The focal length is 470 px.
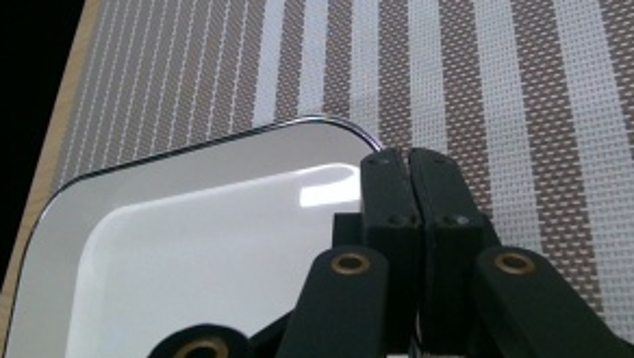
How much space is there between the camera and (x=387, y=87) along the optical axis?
0.151m

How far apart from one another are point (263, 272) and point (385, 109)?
2.53 inches

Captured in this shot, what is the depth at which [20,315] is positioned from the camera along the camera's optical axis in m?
0.207

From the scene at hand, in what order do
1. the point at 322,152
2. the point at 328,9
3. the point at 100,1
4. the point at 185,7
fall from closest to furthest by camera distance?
the point at 322,152 → the point at 328,9 → the point at 185,7 → the point at 100,1

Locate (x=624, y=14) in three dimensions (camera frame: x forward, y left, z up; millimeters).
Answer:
(111, -79, 42)

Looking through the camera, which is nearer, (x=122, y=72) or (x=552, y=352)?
(x=552, y=352)

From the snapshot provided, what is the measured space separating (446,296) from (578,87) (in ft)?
0.238

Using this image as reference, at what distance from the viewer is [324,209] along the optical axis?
14.2cm

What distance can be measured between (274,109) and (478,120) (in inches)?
3.20

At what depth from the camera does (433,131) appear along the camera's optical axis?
0.136 m

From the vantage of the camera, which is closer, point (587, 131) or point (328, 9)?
point (587, 131)

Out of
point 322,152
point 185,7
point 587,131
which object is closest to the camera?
point 587,131

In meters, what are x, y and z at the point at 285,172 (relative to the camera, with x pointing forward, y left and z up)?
(0.160, 0.010, 0.002)

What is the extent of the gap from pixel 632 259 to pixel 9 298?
286mm

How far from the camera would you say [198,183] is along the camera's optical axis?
18.2cm

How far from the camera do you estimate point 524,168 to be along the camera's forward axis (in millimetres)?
117

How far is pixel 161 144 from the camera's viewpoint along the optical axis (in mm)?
219

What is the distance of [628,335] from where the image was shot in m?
0.093

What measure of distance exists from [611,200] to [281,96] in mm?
119

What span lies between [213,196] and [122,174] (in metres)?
0.040

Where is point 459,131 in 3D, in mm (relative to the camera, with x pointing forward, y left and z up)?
(131, -41, 14)

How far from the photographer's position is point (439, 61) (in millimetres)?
142

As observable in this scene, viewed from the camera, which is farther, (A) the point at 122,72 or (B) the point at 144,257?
(A) the point at 122,72
